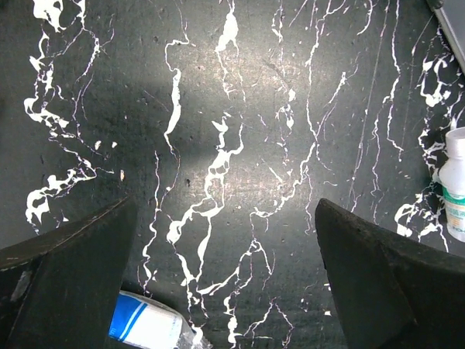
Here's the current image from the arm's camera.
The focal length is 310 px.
The white bottle at (460, 176) is on the left or the right of the end effector?
Right
In this picture, how far from the camera is the white bottle at (460, 176)?
254 mm
